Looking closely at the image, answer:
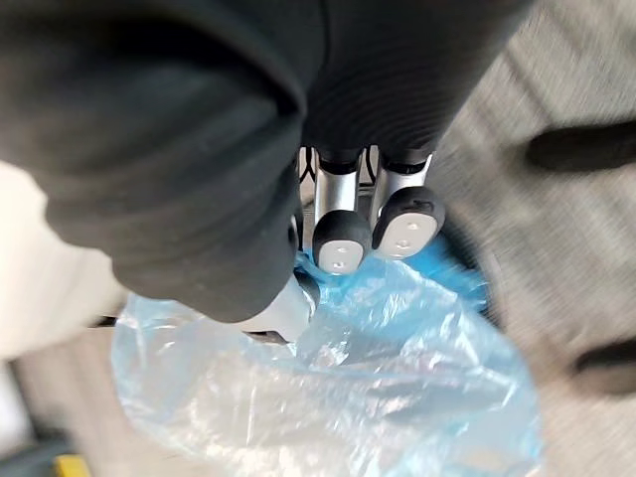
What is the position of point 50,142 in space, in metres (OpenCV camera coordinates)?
(-0.031, -0.013, 0.036)

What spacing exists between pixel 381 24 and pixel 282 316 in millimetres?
75

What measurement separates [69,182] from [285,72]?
1.30 inches

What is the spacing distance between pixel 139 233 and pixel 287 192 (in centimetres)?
2.8

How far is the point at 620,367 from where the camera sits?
348 millimetres

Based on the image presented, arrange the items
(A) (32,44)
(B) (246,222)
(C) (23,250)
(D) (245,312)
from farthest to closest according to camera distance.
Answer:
(C) (23,250) → (D) (245,312) → (B) (246,222) → (A) (32,44)

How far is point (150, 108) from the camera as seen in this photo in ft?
0.114

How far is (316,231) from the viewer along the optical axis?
0.106m

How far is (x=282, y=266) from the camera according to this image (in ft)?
0.242

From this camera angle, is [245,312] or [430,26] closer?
[430,26]

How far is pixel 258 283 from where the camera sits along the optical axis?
0.231 ft

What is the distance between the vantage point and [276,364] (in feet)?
0.472

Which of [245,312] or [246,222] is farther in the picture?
[245,312]

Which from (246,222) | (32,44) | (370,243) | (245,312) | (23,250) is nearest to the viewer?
(32,44)

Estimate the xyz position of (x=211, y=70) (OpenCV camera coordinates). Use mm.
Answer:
(-12, -22, 37)

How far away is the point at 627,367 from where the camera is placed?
13.40 inches

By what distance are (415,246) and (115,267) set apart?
9.5 cm

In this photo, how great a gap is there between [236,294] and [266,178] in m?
0.031

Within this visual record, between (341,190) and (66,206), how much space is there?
0.278 feet

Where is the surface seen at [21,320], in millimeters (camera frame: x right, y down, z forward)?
(-370, 89, 378)

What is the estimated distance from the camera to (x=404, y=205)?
0.326 ft

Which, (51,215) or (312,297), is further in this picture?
(312,297)

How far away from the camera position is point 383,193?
4.52 inches
